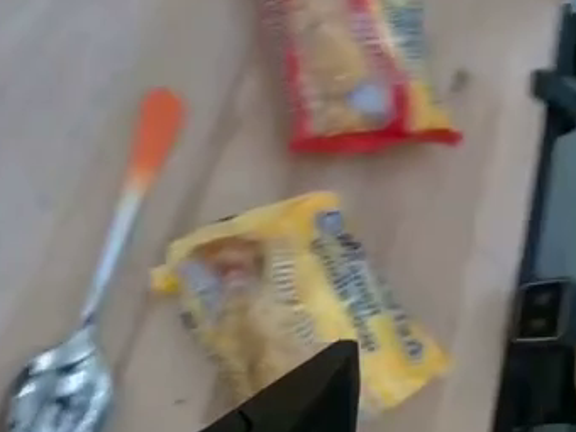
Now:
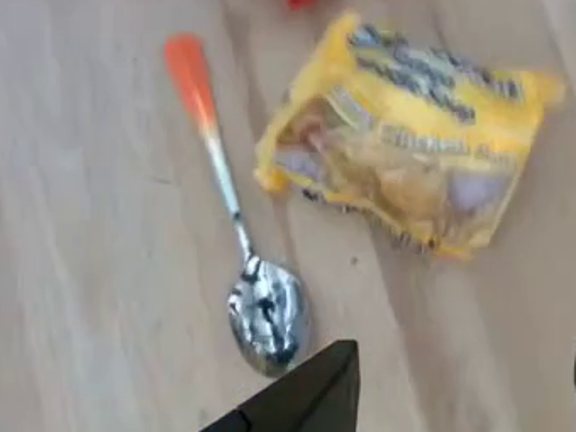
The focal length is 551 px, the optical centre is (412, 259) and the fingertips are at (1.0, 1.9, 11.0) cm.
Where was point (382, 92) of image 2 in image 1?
[315, 279]
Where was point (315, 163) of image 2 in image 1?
[217, 297]
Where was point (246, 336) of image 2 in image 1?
out of view
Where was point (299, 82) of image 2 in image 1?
[249, 214]
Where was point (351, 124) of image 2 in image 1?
[273, 288]
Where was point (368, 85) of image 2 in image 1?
[309, 266]
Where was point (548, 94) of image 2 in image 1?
[438, 368]
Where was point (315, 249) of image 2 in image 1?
[151, 369]
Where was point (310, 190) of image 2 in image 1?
[193, 317]
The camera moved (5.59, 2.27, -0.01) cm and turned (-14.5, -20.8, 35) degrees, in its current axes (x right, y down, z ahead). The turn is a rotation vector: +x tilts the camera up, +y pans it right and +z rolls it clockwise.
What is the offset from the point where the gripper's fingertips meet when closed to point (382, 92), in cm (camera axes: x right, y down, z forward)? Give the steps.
Same point in image 1: (315, 279)
Lens distortion: small
Corrected for the turn = (315, 279) rotated by (14.5, 20.8, -35) degrees = (493, 137)
Shift in x = 493 - 382 = 111 px
Pixels from centre = 493 - 412 = 81 px
Depth = (focal length * move right - pixels from centre * move ahead) / shift = (551 * 5.59 - 81 * (-0.01)) / 111 = (3080.09 - (-0.81)) / 111 = 3080.9 / 111 = 27.8 cm
Right of the camera = (x - centre x) * depth / focal length = (382 - 412) * 27.8 / 551 = -1.5 cm
Down from the camera = (y - centre y) * depth / focal length = (92 - 259) * 27.8 / 551 = -8.4 cm
Offset = (right, down, depth) - fingertips = (-1.5, -8.4, 27.8) - (1.0, 1.9, 11.0) = (-2.5, -10.3, 16.8) cm
If I closed now, would that point be between the fingertips? no
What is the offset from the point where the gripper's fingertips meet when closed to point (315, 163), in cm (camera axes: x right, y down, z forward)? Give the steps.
Same point in image 1: (217, 297)
Lens distortion: small
Corrected for the turn = (217, 297) rotated by (14.5, 20.8, -35) degrees = (427, 207)
Shift in x = 427 - 315 = 112 px
Pixels from centre = 427 - 412 = 15 px
Depth = (focal length * move right - pixels from centre * move ahead) / shift = (551 * 5.59 - 15 * (-0.01)) / 112 = (3080.09 - (-0.15)) / 112 = 3080.24 / 112 = 27.5 cm
Right of the camera = (x - centre x) * depth / focal length = (315 - 412) * 27.5 / 551 = -4.8 cm
Down from the camera = (y - centre y) * depth / focal length = (163 - 259) * 27.5 / 551 = -4.8 cm
Offset = (right, down, depth) - fingertips = (-4.8, -4.8, 27.5) - (1.0, 1.9, 11.0) = (-5.8, -6.7, 16.5) cm
If I closed now, would that point be between the fingertips? no
